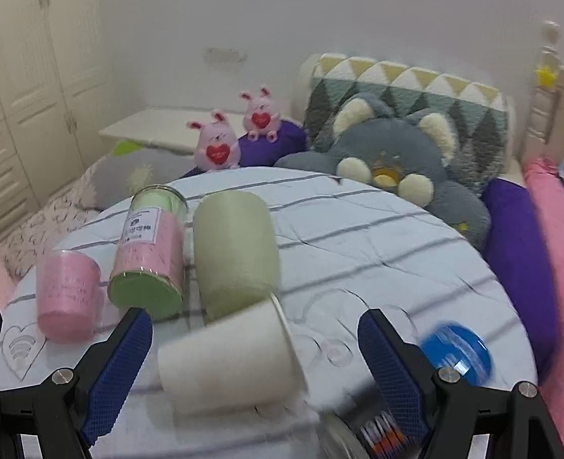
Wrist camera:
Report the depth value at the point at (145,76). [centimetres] 152.8
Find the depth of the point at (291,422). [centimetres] 19.2
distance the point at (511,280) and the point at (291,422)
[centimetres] 52.0
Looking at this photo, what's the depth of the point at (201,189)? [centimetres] 43.1
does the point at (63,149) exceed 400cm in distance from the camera no
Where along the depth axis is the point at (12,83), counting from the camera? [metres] 1.069
